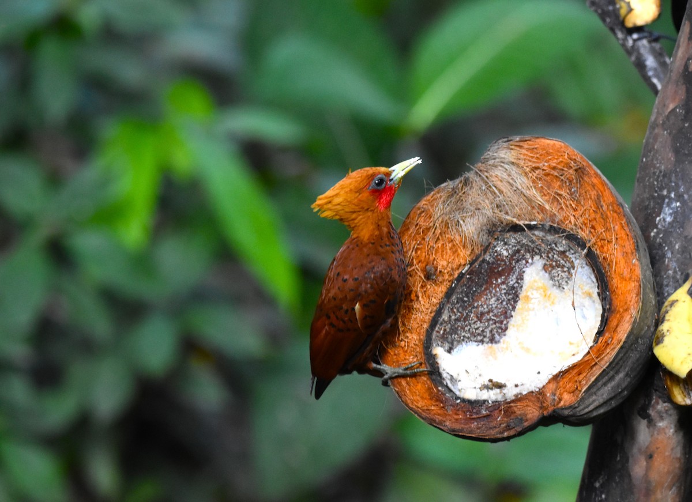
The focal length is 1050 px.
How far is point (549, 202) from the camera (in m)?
0.705
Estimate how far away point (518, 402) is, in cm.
66.3
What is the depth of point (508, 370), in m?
0.702
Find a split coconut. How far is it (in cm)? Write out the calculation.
Position in the image: (521, 294)
Edge pixels: (481, 438), (564, 145)
Apparent span = sqrt((564 - 481)^2 + (438 - 145)^2) = 305 px
True span ≈ 20.5 cm
Depth = focal length * true span / apparent span = 1050 * 20.5 / 305 = 70.6 cm
